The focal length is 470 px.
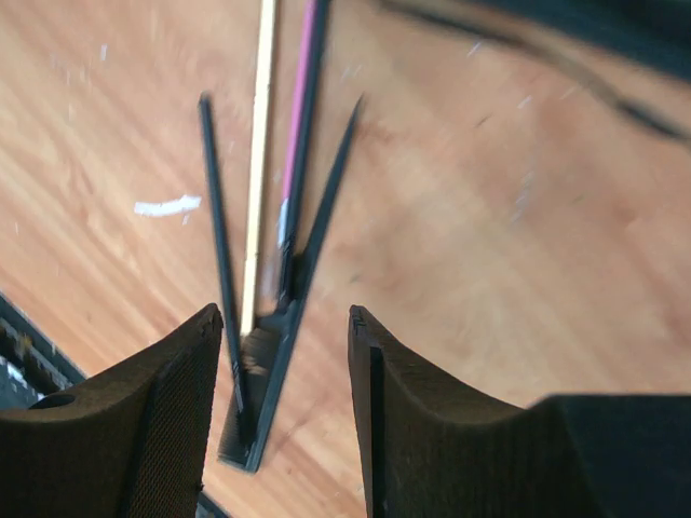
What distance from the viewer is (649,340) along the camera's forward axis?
220 mm

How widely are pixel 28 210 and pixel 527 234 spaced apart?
0.240 meters

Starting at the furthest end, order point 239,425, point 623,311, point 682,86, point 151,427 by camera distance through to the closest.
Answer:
point 239,425 → point 623,311 → point 682,86 → point 151,427

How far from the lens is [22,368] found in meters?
0.256

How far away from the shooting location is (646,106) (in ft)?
0.626

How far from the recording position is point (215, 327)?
13.1cm

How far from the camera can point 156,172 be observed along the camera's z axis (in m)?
0.211

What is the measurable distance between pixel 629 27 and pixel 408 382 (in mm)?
168

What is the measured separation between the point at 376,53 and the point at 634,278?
14.7cm

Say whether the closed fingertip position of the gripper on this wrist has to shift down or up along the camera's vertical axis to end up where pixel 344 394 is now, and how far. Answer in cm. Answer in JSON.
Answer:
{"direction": "down", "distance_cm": 5.1}

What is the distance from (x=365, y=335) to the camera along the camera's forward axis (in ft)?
0.375

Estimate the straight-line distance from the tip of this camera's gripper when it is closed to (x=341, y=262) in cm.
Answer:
7.4

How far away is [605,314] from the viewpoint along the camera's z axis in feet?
0.713

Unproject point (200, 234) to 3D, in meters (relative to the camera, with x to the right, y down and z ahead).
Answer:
(-0.070, -0.012, 0.219)

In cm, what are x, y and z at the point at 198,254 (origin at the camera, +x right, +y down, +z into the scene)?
(-7.2, -0.2, 22.2)

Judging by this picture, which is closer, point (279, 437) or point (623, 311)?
point (623, 311)

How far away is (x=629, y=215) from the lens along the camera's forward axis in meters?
0.204

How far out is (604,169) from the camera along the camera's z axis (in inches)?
7.82

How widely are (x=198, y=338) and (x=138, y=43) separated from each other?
0.152 m

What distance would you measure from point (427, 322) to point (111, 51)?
0.189m

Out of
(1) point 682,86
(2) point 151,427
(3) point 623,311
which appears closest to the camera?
(2) point 151,427

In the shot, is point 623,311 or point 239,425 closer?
point 623,311

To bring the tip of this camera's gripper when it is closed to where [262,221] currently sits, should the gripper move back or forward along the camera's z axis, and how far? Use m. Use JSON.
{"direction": "forward", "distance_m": 0.067}

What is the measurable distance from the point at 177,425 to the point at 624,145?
0.641 feet

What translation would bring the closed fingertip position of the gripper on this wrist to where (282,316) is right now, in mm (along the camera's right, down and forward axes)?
(-12, 10, 80)

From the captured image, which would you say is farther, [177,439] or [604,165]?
[604,165]

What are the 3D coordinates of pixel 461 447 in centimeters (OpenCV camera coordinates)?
(1.1, 1.9, 4.7)
